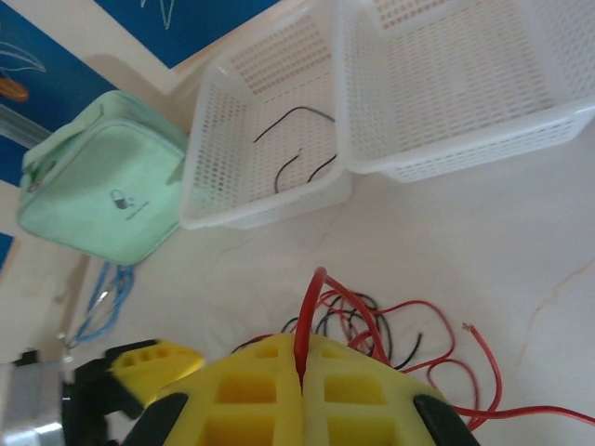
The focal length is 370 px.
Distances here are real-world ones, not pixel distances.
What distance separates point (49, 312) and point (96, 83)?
19.55 inches

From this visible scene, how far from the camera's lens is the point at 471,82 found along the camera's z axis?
0.460 meters

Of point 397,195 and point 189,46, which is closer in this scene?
point 397,195

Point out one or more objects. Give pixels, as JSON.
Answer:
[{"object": "red cable", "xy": [311, 311]}]

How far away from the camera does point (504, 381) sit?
328mm

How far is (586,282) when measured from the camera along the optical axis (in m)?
0.325

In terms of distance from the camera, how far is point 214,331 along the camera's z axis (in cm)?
53.5

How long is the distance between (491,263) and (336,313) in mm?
181

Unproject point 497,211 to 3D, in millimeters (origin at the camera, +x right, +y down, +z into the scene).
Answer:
(217, -12, 389)

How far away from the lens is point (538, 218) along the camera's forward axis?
1.198ft

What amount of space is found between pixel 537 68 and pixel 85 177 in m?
0.610

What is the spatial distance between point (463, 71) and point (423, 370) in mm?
375

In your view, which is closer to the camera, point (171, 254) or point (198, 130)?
point (198, 130)

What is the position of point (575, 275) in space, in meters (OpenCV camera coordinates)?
(0.256, 0.048, 0.331)

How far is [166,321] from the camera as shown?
1.960ft

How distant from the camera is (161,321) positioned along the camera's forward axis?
0.606 m

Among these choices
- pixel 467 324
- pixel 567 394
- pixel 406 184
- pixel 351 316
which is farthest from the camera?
pixel 406 184

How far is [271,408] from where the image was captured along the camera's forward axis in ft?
0.198
